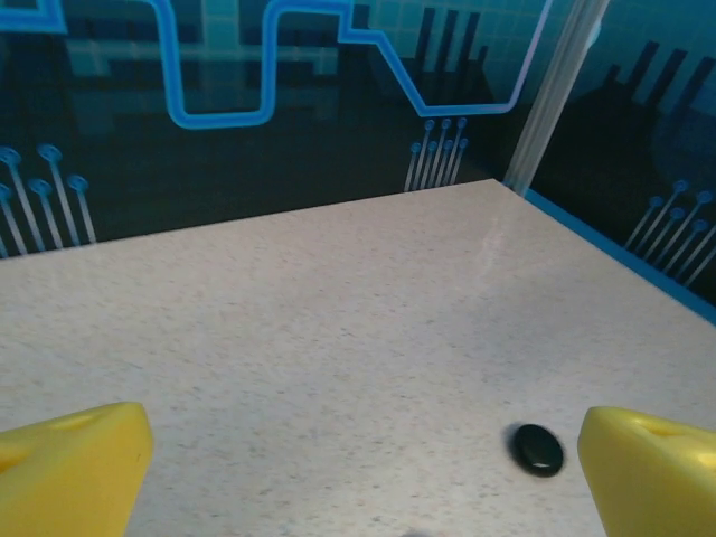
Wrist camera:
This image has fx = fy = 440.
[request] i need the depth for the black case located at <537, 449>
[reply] The black case located at <537, 449> sits about 39.6 cm away.
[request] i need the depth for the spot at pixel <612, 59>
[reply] The spot at pixel <612, 59> sits about 72.0 cm away.
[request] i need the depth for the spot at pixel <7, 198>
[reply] The spot at pixel <7, 198> sits about 47.9 cm away.
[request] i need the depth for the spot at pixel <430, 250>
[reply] The spot at pixel <430, 250> sits about 65.9 cm away.
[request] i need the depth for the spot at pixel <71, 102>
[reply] The spot at pixel <71, 102> sits about 45.9 cm away.
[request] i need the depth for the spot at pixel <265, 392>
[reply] The spot at pixel <265, 392> sits about 42.2 cm away.
